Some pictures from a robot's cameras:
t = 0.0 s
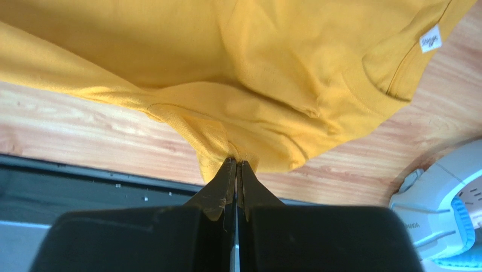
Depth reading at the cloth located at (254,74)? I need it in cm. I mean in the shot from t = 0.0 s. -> 22.5
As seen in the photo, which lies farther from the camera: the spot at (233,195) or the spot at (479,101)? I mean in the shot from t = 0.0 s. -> spot at (479,101)
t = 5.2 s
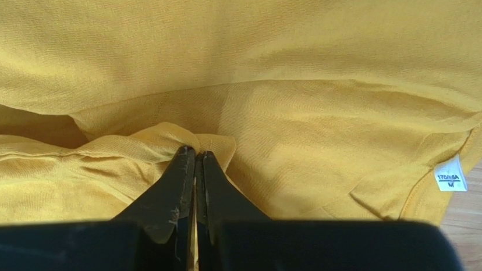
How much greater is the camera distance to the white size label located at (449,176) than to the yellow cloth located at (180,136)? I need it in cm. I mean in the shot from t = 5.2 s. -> 5.2
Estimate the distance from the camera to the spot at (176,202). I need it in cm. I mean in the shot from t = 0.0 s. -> 35.8
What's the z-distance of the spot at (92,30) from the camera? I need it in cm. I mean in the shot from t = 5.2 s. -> 14.3
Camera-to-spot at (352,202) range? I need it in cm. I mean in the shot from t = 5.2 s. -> 24.3
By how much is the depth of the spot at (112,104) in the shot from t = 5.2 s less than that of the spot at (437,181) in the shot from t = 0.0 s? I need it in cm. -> 13.0
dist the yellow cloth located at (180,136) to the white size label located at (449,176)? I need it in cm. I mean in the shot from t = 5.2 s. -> 15.2
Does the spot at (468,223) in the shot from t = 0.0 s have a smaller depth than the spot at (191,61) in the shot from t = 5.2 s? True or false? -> False
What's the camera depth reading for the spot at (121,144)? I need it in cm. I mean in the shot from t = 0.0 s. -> 28.7
